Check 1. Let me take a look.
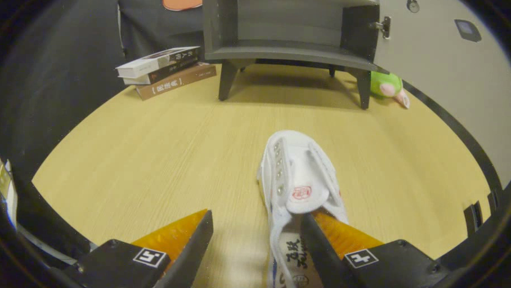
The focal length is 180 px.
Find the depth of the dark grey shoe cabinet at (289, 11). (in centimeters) 41.6 centimeters.
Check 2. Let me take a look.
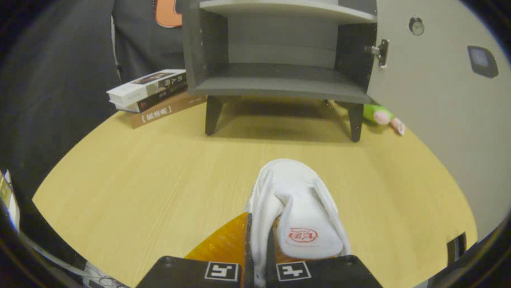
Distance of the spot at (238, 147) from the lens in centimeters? 36.2 centimeters.
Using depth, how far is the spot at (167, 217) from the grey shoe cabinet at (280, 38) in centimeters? 57.2 centimeters.
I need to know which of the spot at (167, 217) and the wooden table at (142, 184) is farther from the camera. The wooden table at (142, 184).
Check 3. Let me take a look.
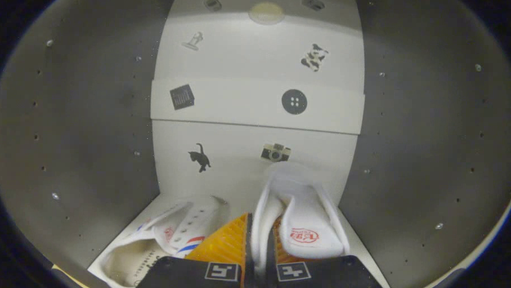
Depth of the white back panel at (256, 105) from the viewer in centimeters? 26.6 centimeters.
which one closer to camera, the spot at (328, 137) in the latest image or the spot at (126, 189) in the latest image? The spot at (126, 189) in the latest image.
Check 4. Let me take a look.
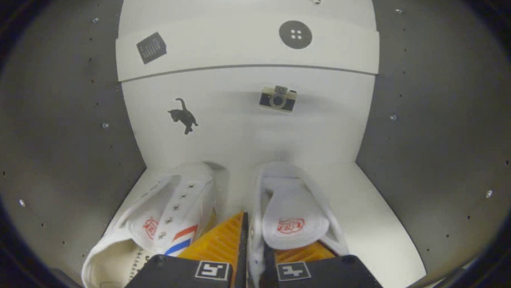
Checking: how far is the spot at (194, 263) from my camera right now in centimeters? 6.1 centimeters.
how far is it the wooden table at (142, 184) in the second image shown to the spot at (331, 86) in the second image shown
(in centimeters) 40.1 centimeters.
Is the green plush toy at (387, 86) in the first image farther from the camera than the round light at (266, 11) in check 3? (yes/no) Yes.
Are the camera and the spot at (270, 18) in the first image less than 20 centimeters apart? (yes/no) No.
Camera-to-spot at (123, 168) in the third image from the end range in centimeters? 30.2 centimeters.
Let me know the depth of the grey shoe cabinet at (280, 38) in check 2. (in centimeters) 46.2 centimeters.
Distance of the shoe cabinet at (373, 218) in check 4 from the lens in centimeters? 16.5 centimeters.
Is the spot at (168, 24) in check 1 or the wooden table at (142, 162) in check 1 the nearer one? The wooden table at (142, 162) in check 1.
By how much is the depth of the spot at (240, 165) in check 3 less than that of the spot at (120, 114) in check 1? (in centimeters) 9.0 centimeters.
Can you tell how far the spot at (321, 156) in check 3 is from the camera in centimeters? 28.4 centimeters.
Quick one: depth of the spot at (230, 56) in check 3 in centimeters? 24.9 centimeters.
